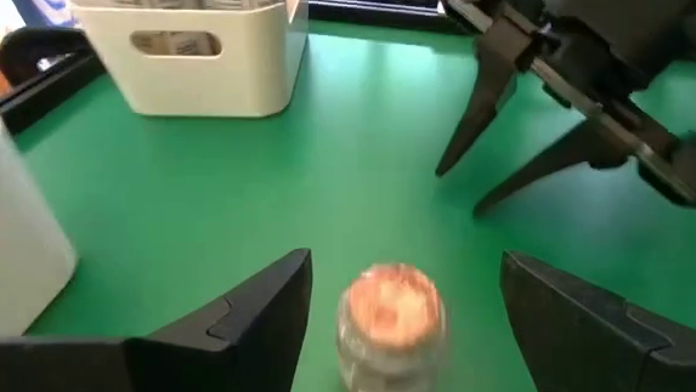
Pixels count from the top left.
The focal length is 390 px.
In this photo, of the spot at pixel (430, 270) and the spot at pixel (190, 166), the one closer to the camera is the spot at pixel (430, 270).
In camera coordinates, the spot at pixel (296, 289) has a depth of 0.089 m.
Seen from the camera, the spot at pixel (333, 131) lies at a depth of 0.291 m.
In this image, the depth of the spot at pixel (123, 6) is roughly 0.256 m.
From the camera's viewpoint, the farther of the spot at pixel (10, 78) and the spot at pixel (645, 28) is the spot at pixel (10, 78).
A straight line from the spot at pixel (645, 28) to the spot at pixel (190, 166) would be 0.250 m long.
